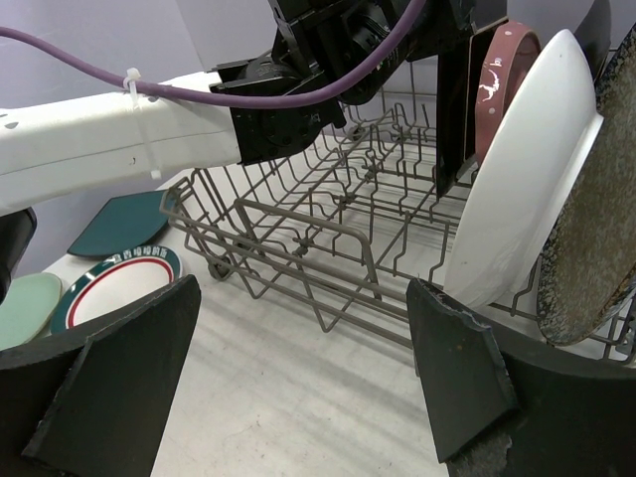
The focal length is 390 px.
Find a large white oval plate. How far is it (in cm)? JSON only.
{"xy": [129, 275], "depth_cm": 62.1}
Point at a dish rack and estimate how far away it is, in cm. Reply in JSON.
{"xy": [330, 228], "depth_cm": 28.0}
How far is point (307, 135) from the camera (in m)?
0.280
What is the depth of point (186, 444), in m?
0.399
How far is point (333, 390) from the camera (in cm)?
40.7
